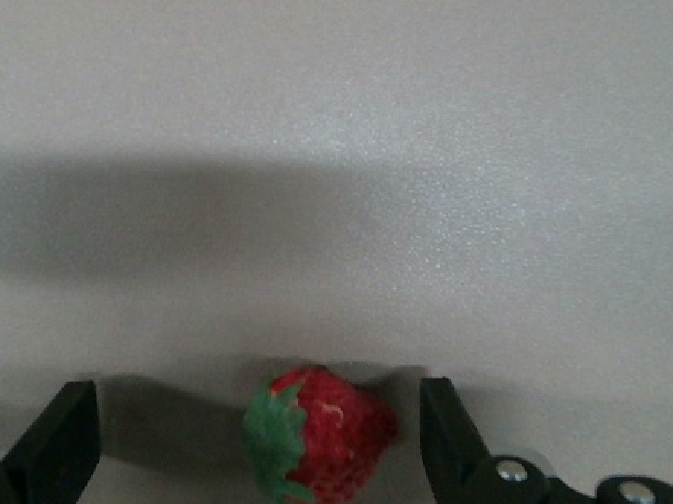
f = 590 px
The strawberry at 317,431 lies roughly 4 cm from the fingertips.
